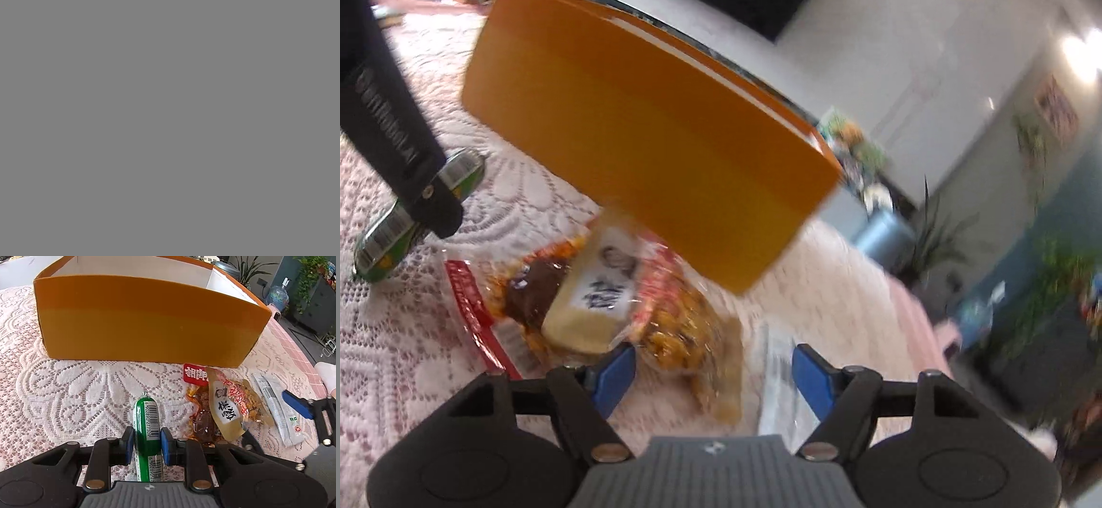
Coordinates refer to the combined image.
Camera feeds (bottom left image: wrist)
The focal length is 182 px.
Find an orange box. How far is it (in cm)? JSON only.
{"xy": [148, 323], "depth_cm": 18.9}
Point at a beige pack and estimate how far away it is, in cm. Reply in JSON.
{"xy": [226, 413], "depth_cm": 19.2}
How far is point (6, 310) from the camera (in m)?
0.275
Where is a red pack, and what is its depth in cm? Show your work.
Position in the image: (194, 374)
Endpoints: (183, 373), (207, 376)
Apparent size = √((207 − 183)² + (376 − 373)²) = 24 px
True size ≈ 3.2 cm
Depth = focal length × true size ÷ apparent size = 182 × 3.2 ÷ 24 = 24.3 cm
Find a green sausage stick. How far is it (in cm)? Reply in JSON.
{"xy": [147, 418], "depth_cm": 13.7}
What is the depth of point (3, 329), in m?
0.237
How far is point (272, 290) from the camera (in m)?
1.640
